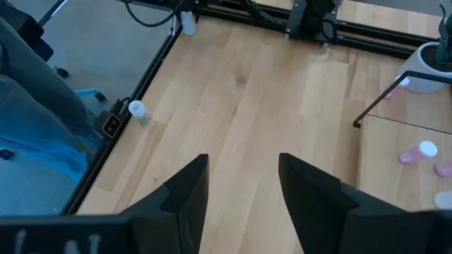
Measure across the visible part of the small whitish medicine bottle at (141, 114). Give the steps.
Real size ~ 6.1 cm
Edge pixels: (132, 102), (147, 123)
Size in pixels = sqrt((147 - 132)**2 + (123 - 102)**2) = 26 px
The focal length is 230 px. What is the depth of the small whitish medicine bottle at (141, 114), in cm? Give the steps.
Distance from the camera = focal length * real size / size in pixels = 230 * 6.1 / 26 = 54.0 cm
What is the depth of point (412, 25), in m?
0.63
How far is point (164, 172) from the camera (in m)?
0.49
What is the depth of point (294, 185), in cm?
9.2
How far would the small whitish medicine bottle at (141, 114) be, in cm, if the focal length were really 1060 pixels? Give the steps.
Distance from the camera = focal length * real size / size in pixels = 1060 * 6.1 / 26 = 248.7 cm
